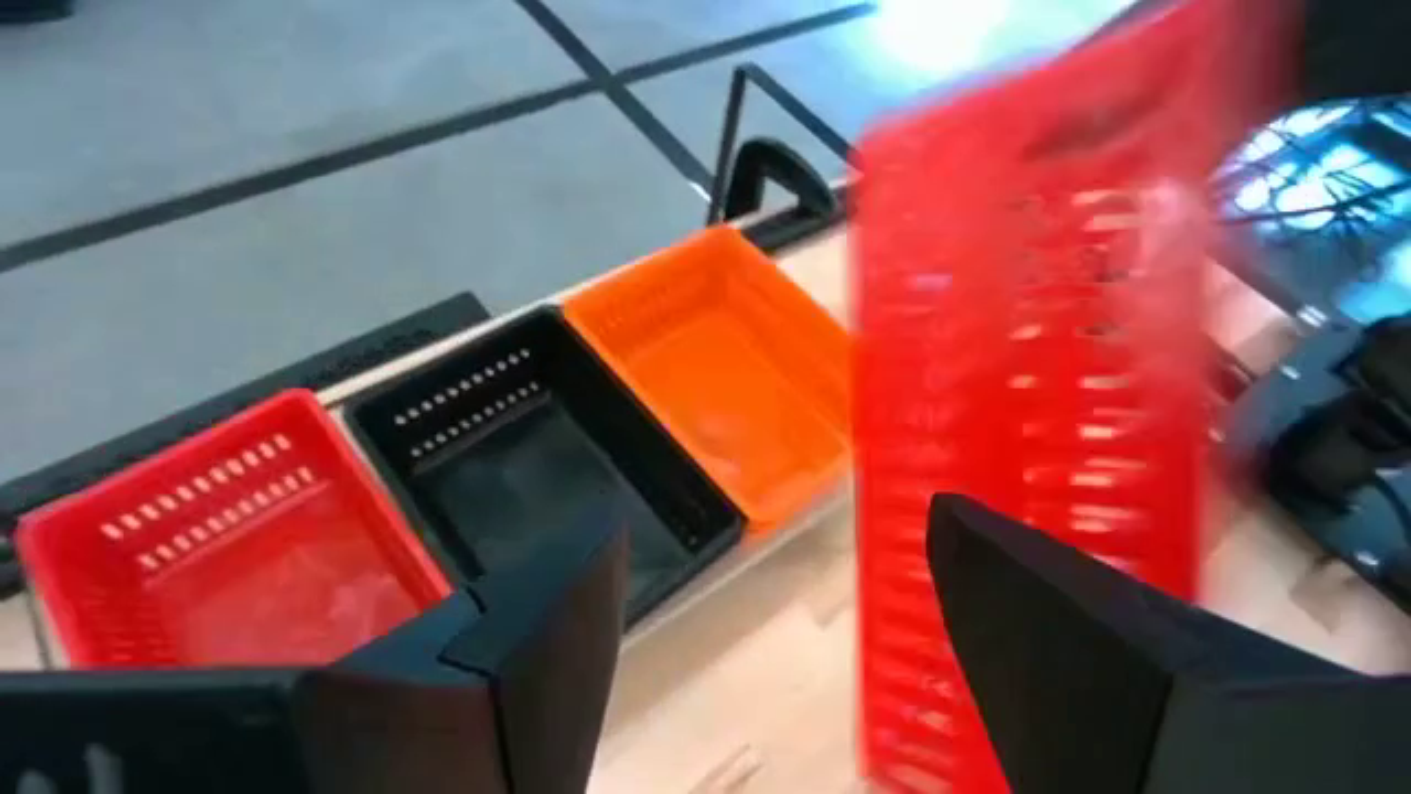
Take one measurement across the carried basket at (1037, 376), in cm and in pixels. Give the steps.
True span ≈ 5.7 cm
Edge pixels: (855, 360), (1216, 417)
Span in pixels = sqrt((1216 - 855)^2 + (417 - 360)^2) = 365 px
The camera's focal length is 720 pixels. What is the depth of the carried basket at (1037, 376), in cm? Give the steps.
Distance from the camera = focal length * true span / span in pixels = 720 * 5.7 / 365 = 11.2 cm
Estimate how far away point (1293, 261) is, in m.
0.641
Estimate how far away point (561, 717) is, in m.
0.073
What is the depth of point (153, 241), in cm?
157.7
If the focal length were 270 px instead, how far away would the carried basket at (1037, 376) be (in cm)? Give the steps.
Distance from the camera = focal length * true span / span in pixels = 270 * 5.7 / 365 = 4.2 cm
